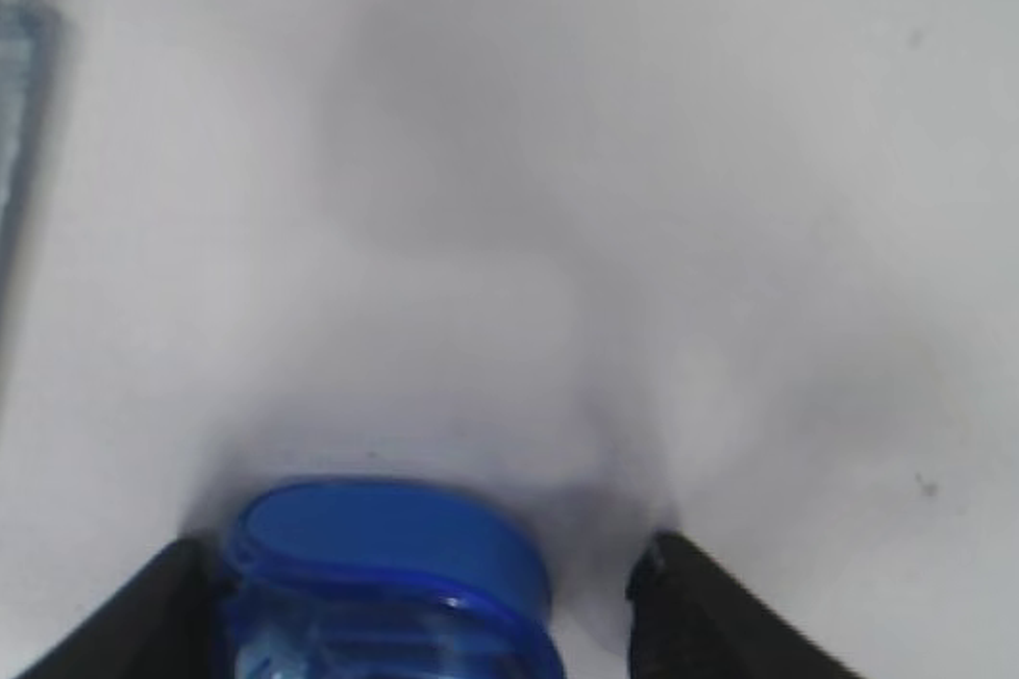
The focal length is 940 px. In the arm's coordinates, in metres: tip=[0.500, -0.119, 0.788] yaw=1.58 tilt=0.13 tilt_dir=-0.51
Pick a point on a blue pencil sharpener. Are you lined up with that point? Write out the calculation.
Blue pencil sharpener: pixel (387, 645)
Going straight down, the gripper lands at: (418, 565)
Gap right in the image ≈ -0.003 m
Gap up in the image ≈ 0.007 m (as if seen from straight overhead; perspective puts the point's pixel below the landing spot)
Image right, in the arm's axes = (cos(yaw), sin(yaw)) = (cos(1.58), sin(1.58)) = (-0.009, 1.000)
Image up, in the arm's axes = (-sin(yaw), cos(yaw)) = (-1.000, -0.009)
Move = gap right × image right + gap up × image up = -0.003 × (-0.009, 1.000) + 0.007 × (-1.000, -0.009) = (-0.007, -0.003) m
Target = tip + move = (0.500, -0.119) + (-0.007, -0.003) = (0.493, -0.122) m
Length of the move = √((-0.007)² + (-0.003)²) = 0.008 m
Lined up (within 0.02 m)? 0.008 < 0.02, so yes
